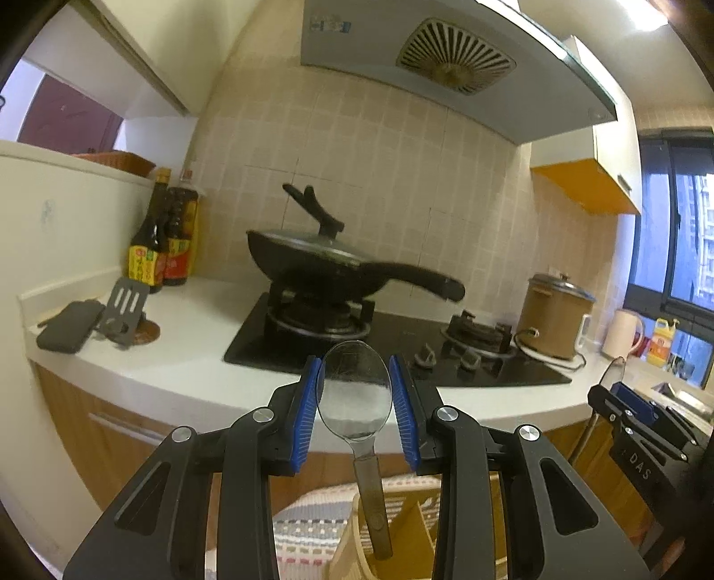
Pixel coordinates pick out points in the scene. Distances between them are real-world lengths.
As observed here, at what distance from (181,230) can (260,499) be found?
26.43 inches

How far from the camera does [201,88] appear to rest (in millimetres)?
546

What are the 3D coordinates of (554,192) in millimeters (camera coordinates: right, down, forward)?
(889, -469, 937)

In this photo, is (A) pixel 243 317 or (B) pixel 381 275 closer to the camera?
(B) pixel 381 275

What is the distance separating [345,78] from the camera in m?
0.693

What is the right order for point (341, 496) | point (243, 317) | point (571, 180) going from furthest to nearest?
point (571, 180), point (243, 317), point (341, 496)

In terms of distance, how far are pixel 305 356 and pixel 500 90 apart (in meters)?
0.927

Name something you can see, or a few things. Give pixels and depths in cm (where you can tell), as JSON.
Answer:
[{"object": "yellow utensil holder", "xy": [402, 540]}, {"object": "slotted spatula", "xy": [127, 308], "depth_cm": 27.3}, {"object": "lidded wok", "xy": [313, 263], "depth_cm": 42.7}, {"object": "metal spoon", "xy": [355, 393], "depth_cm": 12.2}]

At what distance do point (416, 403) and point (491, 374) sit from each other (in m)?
0.460

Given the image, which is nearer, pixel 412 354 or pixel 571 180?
pixel 412 354

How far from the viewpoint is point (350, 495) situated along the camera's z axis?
274 millimetres

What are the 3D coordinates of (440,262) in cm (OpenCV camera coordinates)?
(28.3, -11.3, 89.4)

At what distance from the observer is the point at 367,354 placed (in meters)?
0.129

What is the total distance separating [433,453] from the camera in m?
0.066

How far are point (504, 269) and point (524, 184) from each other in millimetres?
371

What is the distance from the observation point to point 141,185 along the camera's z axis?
460mm

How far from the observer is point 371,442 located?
0.115 metres

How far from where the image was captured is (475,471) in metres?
0.054
